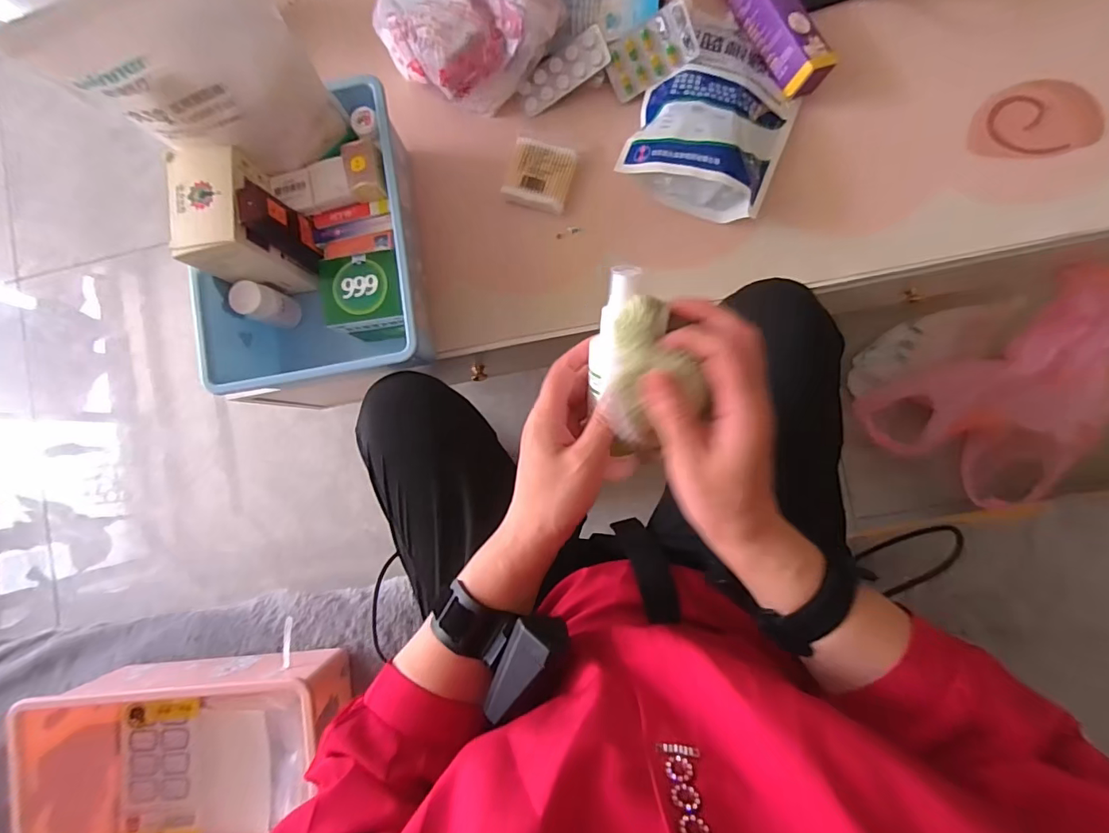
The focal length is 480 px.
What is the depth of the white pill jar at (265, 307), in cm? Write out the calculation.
Endpoints: (227, 293), (302, 314)
Real span ≈ 9.3 cm
Span in pixels = √((302 − 227)² + (314 − 293)²) = 78 px
Distance from the camera = focal length × real span ÷ span in pixels = 480 × 9.3 ÷ 78 = 57.2 cm
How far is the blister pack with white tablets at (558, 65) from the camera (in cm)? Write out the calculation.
Endpoints: (521, 104), (606, 41)
Real span ≈ 12.6 cm
Span in pixels = √((606 − 521)² + (104 − 41)²) = 106 px
Distance from the camera = focal length × real span ÷ span in pixels = 480 × 12.6 ÷ 106 = 57.1 cm
